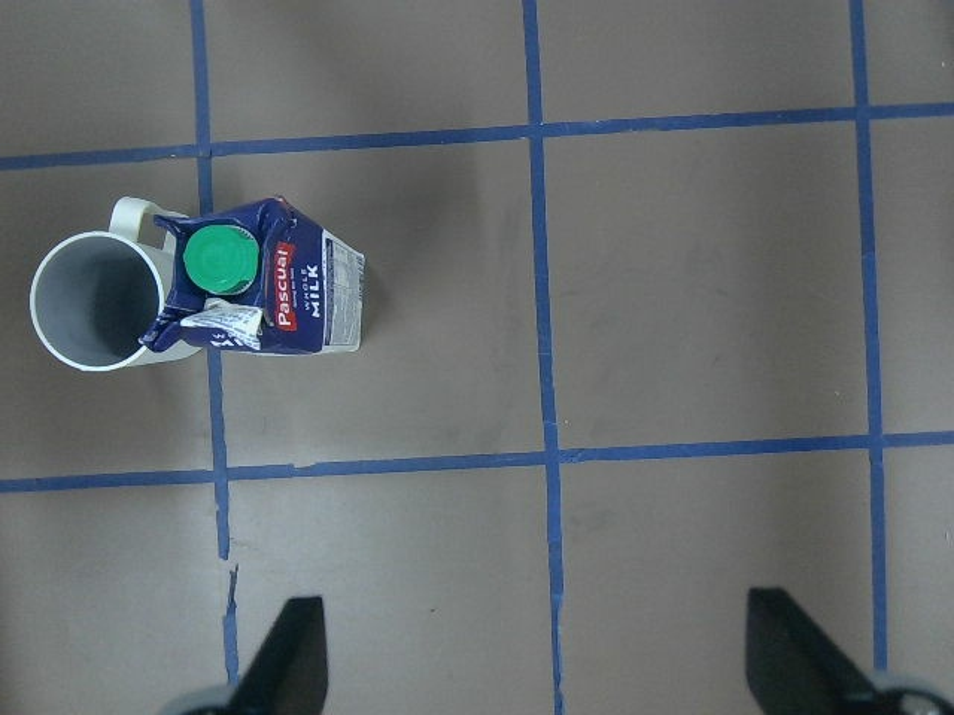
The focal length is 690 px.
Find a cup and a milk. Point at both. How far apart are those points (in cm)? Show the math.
Cup: pixel (94, 303), depth: about 46.7 cm
Milk: pixel (261, 285), depth: about 31.6 cm
Gap in the image plane: about 16.0 cm
Depth gap = 46.7 - 31.6 = 15.1 cm
Straight-line distance = sqrt(gap in the image plane^2 + depth gap^2) = sqrt(16.0^2 + 15.1^2) = 22.0 cm
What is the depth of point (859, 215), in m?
0.50
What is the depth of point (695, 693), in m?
0.51
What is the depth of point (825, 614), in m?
0.51
